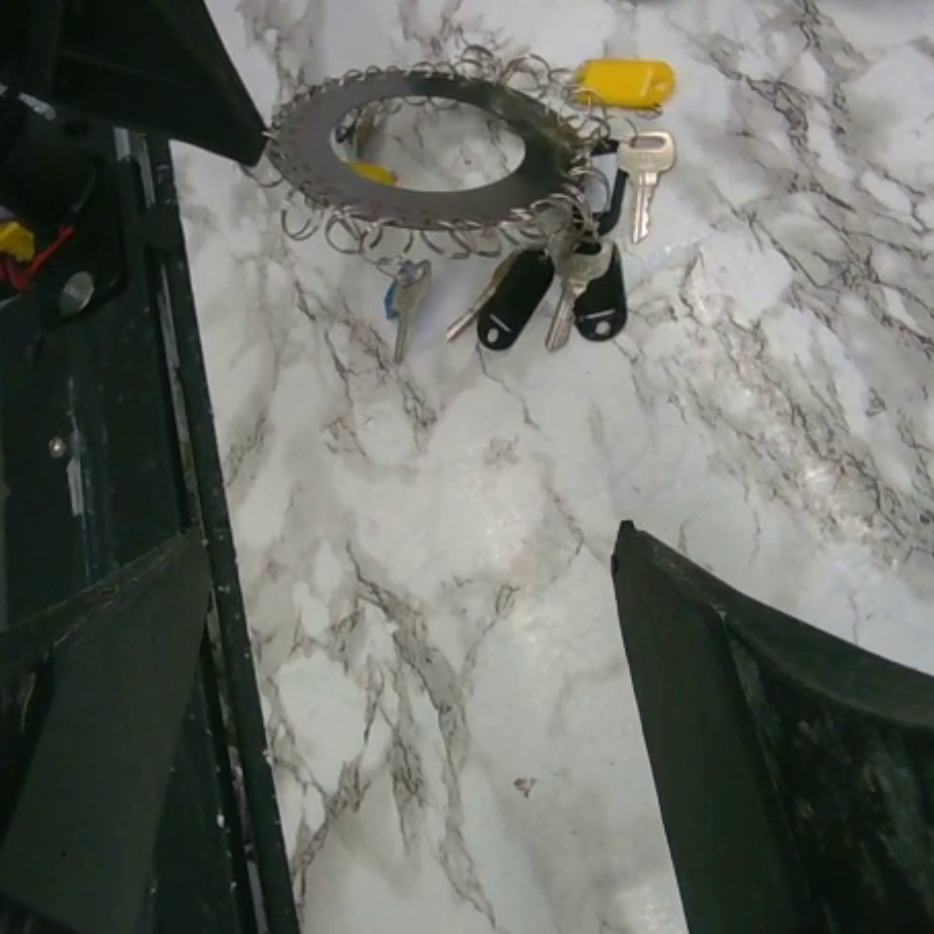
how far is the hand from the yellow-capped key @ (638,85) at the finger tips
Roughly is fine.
~29 cm
